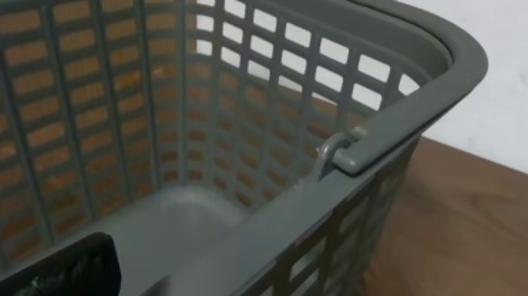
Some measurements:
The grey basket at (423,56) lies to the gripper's right.
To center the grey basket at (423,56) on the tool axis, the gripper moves 0.056 m right and 0.029 m down.
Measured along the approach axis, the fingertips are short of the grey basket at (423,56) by 0.196 m.
